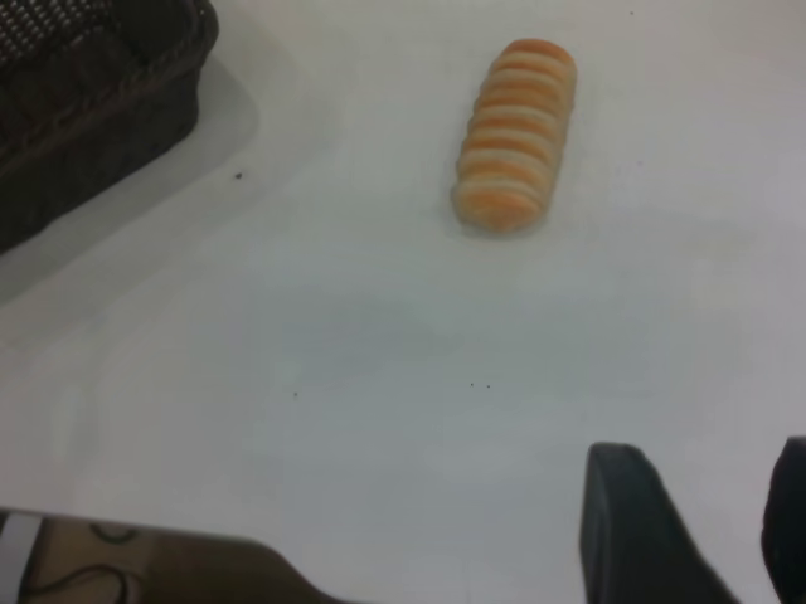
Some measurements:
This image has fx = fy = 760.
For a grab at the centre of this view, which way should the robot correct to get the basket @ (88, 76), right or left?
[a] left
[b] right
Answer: a
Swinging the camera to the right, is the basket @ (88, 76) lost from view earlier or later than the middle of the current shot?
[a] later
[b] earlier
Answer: b
